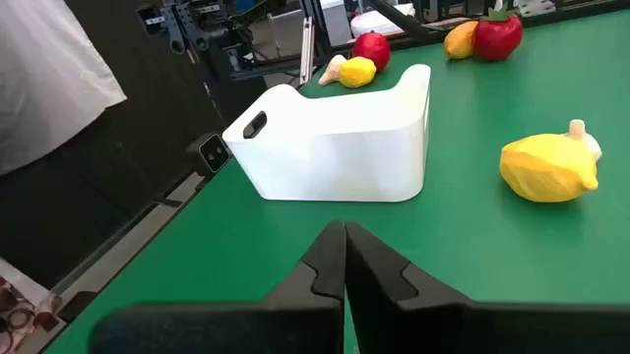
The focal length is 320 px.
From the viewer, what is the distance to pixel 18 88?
150.3cm

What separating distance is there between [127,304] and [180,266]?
5.2cm

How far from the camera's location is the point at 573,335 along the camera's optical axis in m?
0.04

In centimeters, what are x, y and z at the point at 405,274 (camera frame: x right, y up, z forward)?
(1.9, -2.1, 6.8)

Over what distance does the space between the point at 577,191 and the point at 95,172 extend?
7.380 ft

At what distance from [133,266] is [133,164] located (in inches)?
80.90

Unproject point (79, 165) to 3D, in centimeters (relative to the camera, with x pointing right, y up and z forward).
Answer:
(-136.1, 7.3, 181.4)

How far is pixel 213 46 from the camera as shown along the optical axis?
0.78m

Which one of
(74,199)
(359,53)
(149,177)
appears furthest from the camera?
(149,177)

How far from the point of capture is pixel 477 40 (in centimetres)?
48.2

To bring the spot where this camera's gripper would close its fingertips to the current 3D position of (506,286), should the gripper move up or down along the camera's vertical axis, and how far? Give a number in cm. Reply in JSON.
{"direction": "down", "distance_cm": 5.0}

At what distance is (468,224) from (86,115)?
2109mm

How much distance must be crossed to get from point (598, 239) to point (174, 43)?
2.784 ft

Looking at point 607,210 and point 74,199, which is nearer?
point 607,210

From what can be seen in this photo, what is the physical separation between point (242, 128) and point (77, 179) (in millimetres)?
1947

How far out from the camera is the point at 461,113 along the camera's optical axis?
0.39 m

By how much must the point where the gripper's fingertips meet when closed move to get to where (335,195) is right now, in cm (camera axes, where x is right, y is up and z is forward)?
(0.7, 0.2, 19.8)

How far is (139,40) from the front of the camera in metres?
2.10

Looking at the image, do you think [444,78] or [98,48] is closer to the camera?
[444,78]

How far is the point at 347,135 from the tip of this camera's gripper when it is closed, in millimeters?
155

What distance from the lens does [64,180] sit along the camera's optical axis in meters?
1.75

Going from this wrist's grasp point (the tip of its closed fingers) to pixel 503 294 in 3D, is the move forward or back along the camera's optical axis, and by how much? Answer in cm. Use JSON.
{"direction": "forward", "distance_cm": 8.8}

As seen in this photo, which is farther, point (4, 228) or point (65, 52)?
point (65, 52)

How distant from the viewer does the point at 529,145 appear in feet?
0.78

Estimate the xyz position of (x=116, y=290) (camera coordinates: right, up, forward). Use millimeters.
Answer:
(-189, -106, 299)

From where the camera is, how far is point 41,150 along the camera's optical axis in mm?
1606

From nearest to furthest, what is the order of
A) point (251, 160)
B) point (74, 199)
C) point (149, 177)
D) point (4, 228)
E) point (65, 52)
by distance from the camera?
point (251, 160), point (4, 228), point (65, 52), point (74, 199), point (149, 177)
